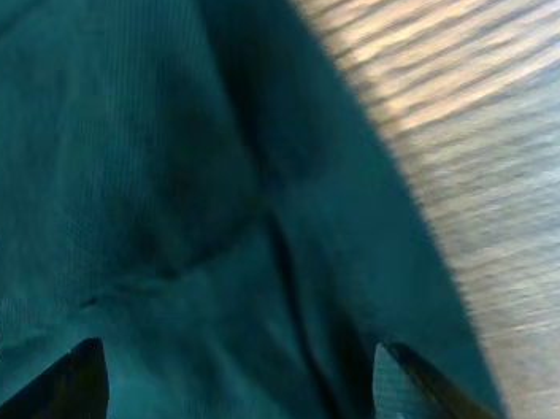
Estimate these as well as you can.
Along the approach direction, how far must the gripper still advance to reach the garment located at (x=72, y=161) (m)?

0.040 meters.

Quick one: lateral offset from the jaws to the garment (m)?

0.043 meters left, approximately.

